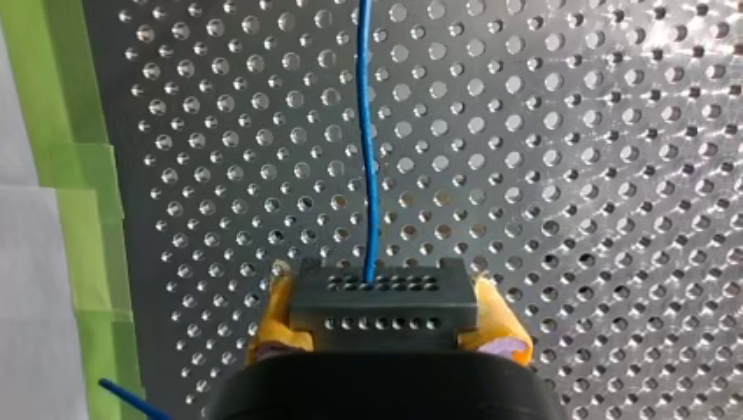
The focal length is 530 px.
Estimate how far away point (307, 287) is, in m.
0.124
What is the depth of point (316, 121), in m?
0.297
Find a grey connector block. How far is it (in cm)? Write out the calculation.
Pixel: (384, 301)
Edge pixels: (290, 304), (475, 304)
Apparent size = 475 - 290 = 185 px
Real size ≈ 4.1 cm
Distance from the camera = focal length × real size / apparent size = 530 × 4.1 / 185 = 11.7 cm
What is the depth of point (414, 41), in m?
0.280
